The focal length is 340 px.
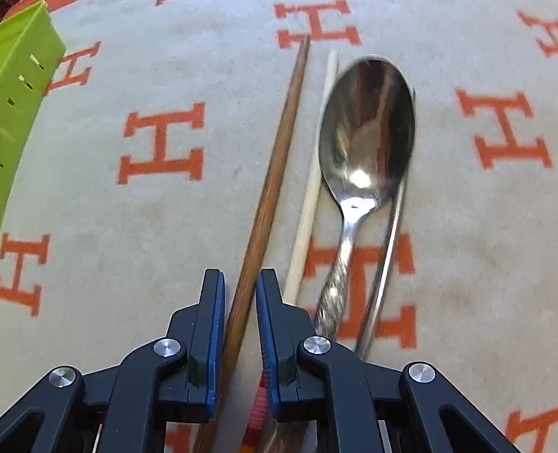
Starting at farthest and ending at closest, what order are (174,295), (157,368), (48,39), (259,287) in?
(48,39), (174,295), (259,287), (157,368)

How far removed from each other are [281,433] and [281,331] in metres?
0.05

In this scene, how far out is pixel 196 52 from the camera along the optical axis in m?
0.18

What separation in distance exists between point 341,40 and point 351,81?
0.06 meters

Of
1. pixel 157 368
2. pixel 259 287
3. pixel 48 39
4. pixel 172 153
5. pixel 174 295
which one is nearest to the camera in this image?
pixel 157 368

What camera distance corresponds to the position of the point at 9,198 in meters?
0.17

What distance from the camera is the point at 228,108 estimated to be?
0.16 meters

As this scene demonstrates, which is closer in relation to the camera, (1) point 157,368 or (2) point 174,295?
(1) point 157,368

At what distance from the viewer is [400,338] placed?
119 mm

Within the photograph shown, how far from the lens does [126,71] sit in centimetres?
18.3

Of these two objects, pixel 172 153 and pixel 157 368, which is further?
pixel 172 153

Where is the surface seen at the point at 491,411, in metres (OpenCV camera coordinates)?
(0.088, 0.076, 0.103)

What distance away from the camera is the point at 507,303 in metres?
0.12

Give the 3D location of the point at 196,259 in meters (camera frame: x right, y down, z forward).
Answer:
(-0.034, 0.014, 0.139)

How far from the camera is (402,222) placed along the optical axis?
0.435 ft

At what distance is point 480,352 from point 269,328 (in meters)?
0.09

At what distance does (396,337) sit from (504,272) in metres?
0.06

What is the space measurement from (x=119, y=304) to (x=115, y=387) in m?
0.08

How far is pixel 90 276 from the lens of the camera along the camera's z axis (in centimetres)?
14.3

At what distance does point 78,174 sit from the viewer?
163 mm

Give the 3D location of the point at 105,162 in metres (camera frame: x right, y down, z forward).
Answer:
(-0.092, -0.033, 0.162)

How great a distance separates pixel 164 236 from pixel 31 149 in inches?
4.99

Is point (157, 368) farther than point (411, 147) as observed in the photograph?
No
